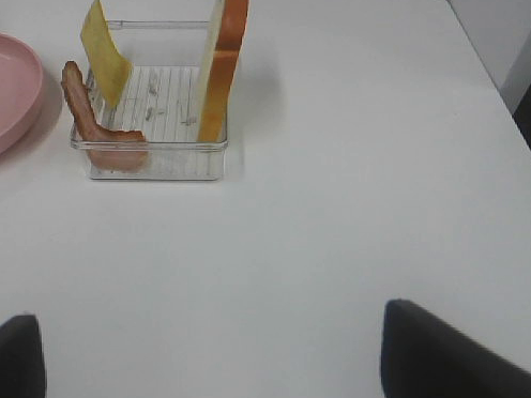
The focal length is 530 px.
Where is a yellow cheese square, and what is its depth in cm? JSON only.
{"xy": [106, 58], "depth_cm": 52.6}
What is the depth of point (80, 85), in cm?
45.4
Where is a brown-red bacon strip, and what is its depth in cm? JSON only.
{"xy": [92, 123], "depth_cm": 46.1}
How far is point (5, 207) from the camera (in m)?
0.461
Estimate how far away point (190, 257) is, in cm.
42.4
